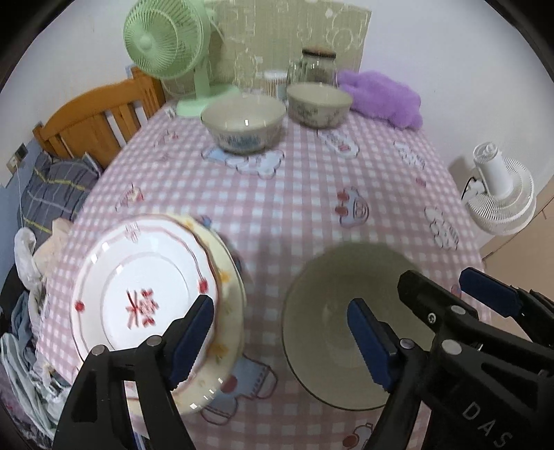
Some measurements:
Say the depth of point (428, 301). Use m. 0.079 metres
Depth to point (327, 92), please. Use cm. 34.2 centimetres
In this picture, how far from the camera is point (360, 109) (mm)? 395 millimetres
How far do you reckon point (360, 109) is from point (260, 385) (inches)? 21.0 inches
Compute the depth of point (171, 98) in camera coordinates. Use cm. 48.6 centimetres
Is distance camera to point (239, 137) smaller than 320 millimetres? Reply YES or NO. YES
